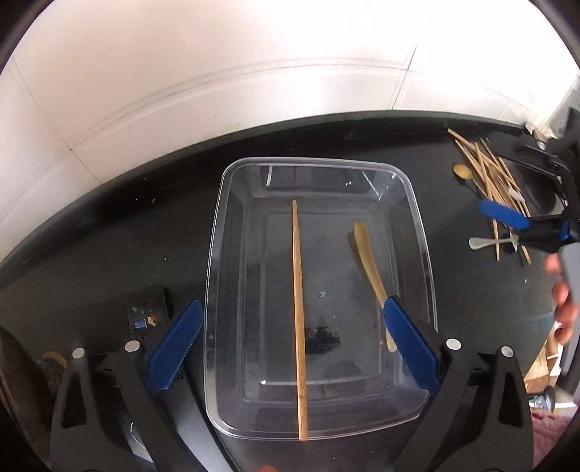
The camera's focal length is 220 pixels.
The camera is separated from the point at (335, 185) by 263 mm.
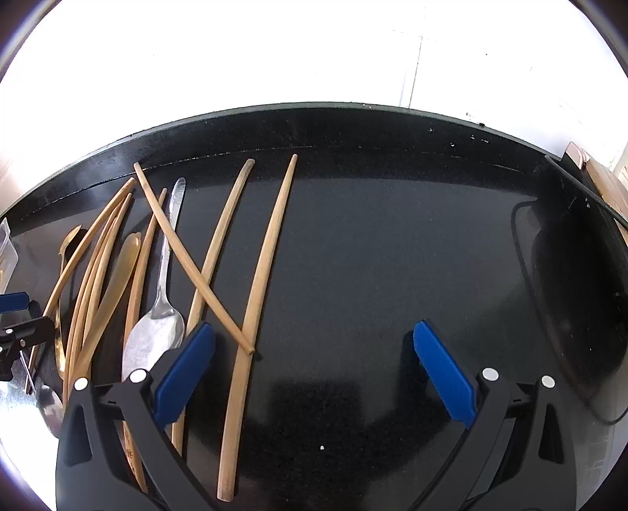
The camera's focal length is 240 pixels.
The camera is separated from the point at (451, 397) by 69 mm.
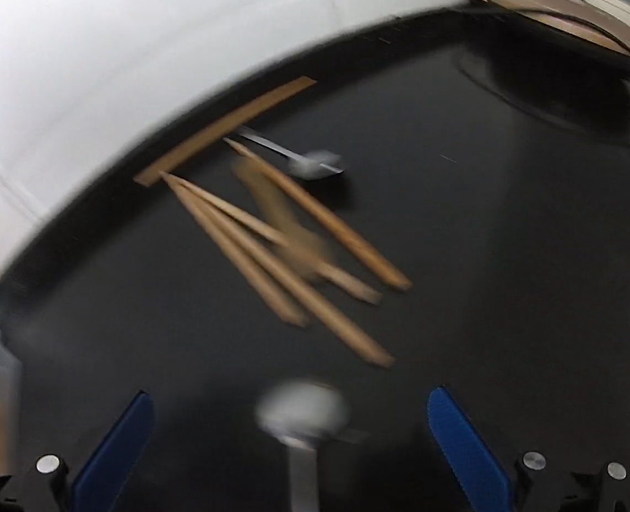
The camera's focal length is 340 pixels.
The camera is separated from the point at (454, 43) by 399 mm.
